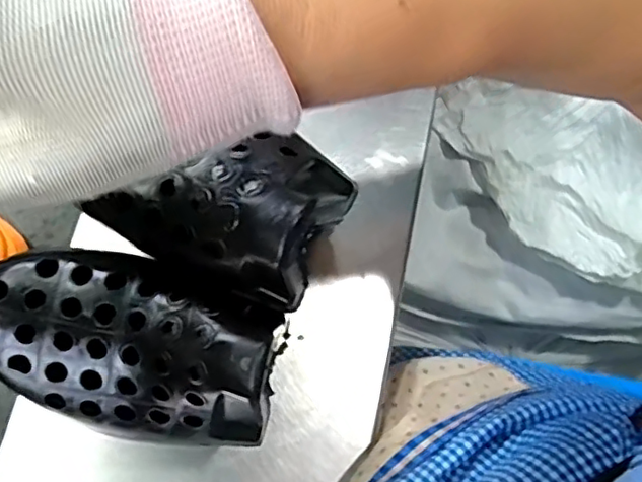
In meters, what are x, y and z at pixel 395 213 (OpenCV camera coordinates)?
(0.055, -0.020, 0.467)

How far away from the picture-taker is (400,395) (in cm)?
46.2

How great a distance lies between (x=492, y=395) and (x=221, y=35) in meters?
0.358

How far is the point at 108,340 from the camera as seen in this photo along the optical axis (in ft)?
0.895

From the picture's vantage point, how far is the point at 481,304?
84.5 centimetres

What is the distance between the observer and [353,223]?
1.501 ft

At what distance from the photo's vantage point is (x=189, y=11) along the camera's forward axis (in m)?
0.137

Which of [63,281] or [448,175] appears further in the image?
[448,175]

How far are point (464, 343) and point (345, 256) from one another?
0.556 meters

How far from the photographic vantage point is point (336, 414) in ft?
1.377

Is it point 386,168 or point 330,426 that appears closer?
point 330,426

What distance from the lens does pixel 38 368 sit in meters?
0.275

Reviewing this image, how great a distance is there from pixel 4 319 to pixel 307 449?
0.220 metres

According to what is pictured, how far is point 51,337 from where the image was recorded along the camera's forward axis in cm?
27.3

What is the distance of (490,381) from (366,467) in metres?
0.114

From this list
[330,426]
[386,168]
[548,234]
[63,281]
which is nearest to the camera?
[63,281]

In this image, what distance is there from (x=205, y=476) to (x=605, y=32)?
0.339 meters

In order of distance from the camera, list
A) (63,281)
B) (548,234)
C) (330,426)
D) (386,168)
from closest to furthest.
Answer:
(63,281), (330,426), (386,168), (548,234)

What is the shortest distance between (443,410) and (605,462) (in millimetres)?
114

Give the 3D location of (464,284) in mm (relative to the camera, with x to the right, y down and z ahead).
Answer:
(192, 59, 843)

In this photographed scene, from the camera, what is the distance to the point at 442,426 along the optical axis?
393 millimetres

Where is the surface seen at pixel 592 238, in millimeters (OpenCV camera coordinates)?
(346, -2, 803)

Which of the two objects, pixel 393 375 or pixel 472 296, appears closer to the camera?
pixel 393 375
